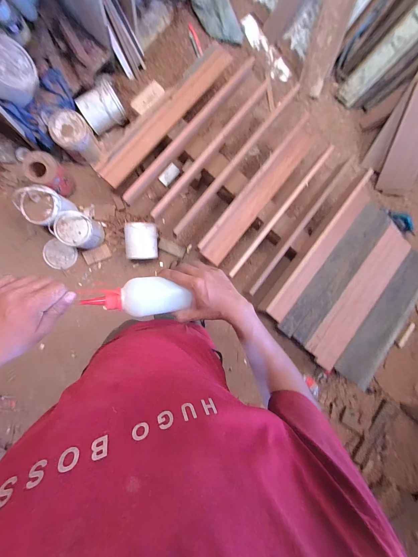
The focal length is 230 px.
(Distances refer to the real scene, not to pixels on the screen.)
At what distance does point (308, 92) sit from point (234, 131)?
713 mm

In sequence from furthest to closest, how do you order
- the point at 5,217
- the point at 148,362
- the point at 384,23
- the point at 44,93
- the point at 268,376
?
the point at 384,23, the point at 5,217, the point at 44,93, the point at 268,376, the point at 148,362

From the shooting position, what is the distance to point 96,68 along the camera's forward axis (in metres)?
1.27

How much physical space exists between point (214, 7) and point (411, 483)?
3734mm

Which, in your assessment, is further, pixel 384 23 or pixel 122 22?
pixel 384 23

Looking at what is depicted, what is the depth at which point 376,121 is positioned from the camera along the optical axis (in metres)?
1.78

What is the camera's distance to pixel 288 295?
1353mm

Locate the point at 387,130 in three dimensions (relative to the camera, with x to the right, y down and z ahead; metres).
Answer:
(1.311, -1.088, 1.672)

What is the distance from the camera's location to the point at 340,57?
1.78 m

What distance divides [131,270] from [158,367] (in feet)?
4.13

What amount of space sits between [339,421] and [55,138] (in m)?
2.76

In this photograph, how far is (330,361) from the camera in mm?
1516

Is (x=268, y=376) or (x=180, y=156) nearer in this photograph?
(x=268, y=376)

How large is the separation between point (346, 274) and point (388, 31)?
1.69 metres

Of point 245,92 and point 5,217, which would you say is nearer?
point 5,217

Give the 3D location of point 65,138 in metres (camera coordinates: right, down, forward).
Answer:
(-0.779, -0.759, 1.237)

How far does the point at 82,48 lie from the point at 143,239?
109.3 cm

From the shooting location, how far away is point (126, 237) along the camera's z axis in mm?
1296

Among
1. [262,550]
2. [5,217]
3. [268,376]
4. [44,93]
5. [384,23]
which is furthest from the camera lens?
[384,23]

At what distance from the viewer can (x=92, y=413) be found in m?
0.22

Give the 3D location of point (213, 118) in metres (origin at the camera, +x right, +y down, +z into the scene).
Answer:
(0.026, -1.001, 1.423)

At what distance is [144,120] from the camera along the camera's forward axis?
4.230 ft

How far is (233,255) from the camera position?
1.60 m
